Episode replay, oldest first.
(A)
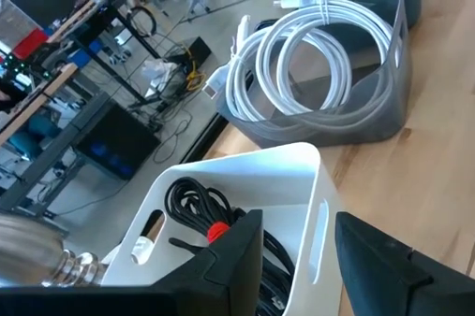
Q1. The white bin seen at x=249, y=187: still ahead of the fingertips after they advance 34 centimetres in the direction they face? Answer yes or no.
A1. No

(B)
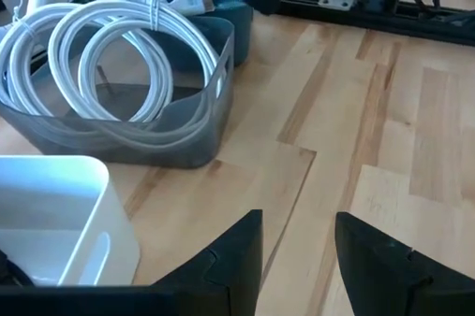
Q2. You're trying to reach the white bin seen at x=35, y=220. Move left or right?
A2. left

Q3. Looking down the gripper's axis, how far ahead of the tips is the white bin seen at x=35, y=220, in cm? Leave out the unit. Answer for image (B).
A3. 10.3

